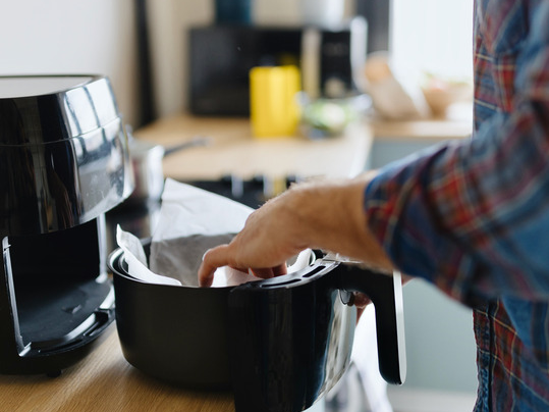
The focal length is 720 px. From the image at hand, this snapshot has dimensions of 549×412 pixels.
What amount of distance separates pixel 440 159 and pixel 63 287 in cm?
58

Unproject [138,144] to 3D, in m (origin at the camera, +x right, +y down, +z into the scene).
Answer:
(-0.26, -0.12, 1.40)

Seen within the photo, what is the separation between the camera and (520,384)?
2.30 ft

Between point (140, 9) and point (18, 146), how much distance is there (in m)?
1.56

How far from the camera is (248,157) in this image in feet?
6.07

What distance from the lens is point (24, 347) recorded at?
792mm

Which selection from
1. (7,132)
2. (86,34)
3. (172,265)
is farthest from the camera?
(86,34)

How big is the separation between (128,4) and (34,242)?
1382 mm

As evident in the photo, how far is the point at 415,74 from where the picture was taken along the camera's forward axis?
2.45 metres

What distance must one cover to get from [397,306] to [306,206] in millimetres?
184

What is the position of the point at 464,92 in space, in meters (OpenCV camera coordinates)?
(0.61, -0.37, 2.36)

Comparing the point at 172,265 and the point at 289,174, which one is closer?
the point at 172,265

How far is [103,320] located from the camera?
880mm

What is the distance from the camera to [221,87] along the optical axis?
7.74 ft

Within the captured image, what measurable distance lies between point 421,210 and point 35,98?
0.44m

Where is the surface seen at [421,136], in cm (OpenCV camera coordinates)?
(43, -20, 212)

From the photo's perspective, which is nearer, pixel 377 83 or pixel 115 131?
pixel 115 131

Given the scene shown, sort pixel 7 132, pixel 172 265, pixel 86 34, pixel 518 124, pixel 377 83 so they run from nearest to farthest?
pixel 518 124
pixel 7 132
pixel 172 265
pixel 86 34
pixel 377 83

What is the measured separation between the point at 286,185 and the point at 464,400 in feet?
4.21

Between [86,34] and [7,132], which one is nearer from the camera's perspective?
[7,132]

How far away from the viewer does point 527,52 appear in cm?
53

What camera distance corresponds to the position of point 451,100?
231 cm

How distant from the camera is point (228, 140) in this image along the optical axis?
2.08 m
